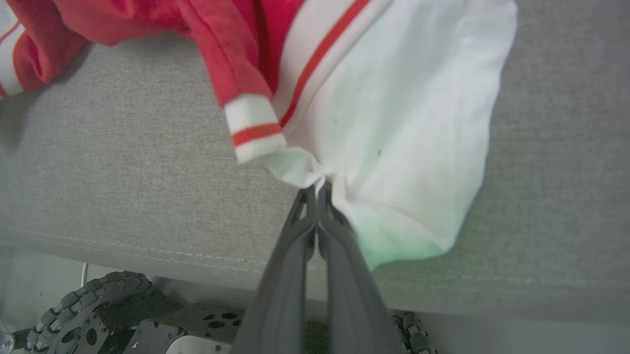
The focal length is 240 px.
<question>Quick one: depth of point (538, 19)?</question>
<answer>8.9cm</answer>
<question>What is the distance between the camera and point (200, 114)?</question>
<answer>12.6cm</answer>
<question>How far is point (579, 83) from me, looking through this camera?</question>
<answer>8.7cm</answer>
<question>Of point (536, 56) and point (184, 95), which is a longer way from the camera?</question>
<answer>point (184, 95)</answer>
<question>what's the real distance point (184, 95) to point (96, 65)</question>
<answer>7.6cm</answer>
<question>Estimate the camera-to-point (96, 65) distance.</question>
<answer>14.6cm</answer>
